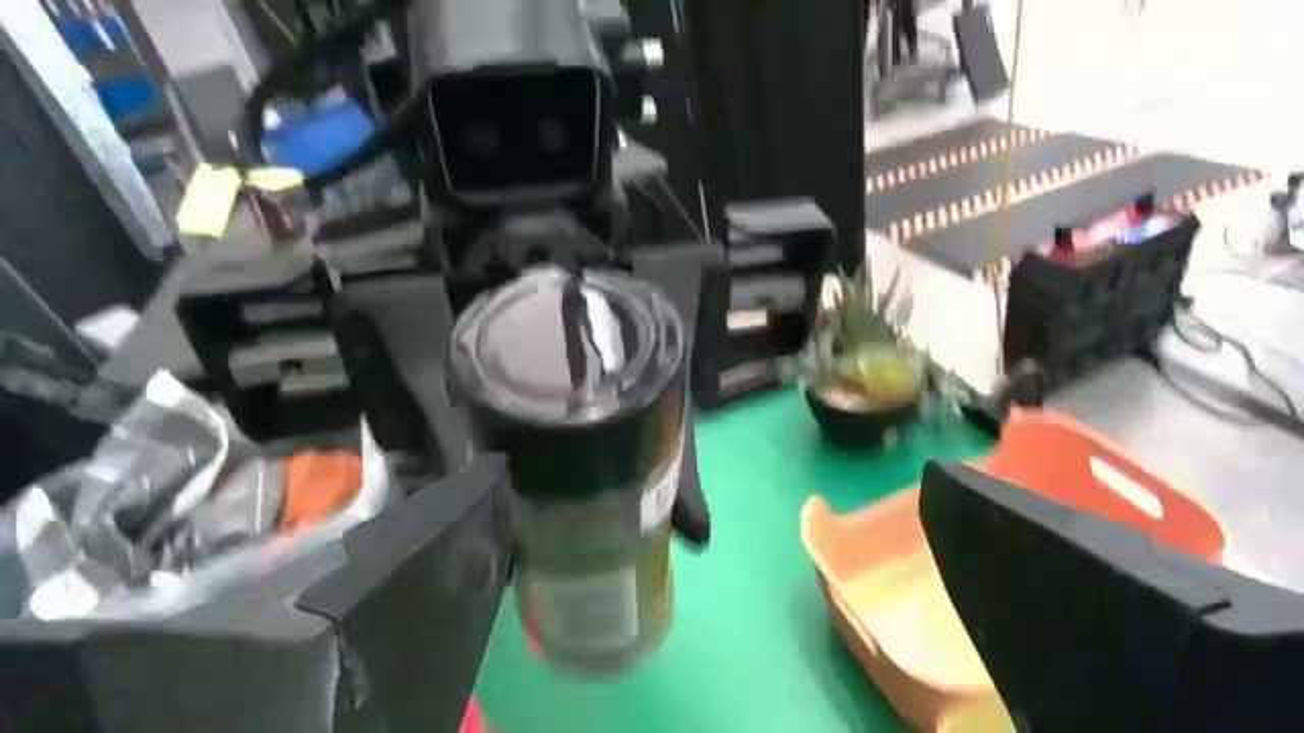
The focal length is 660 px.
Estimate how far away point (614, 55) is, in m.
0.18
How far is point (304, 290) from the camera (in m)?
0.17
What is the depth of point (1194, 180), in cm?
277.6
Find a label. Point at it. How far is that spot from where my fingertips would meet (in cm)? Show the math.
Where the fingertips would meet: pixel (727, 482), depth ~ 10.9 cm
Label: pixel (581, 607), depth ~ 13.9 cm
Ahead = object depth - fingertip depth = 13.9 - 10.9 = 3.0 cm
Right of the fingertips ~ -2.8 cm
Down from the fingertips ~ 3.2 cm
Straight-line distance = sqrt(ahead**2 + right**2 + down**2) = sqrt(3.0**2 + (-2.8)**2 + 3.2**2) = 5.2 cm
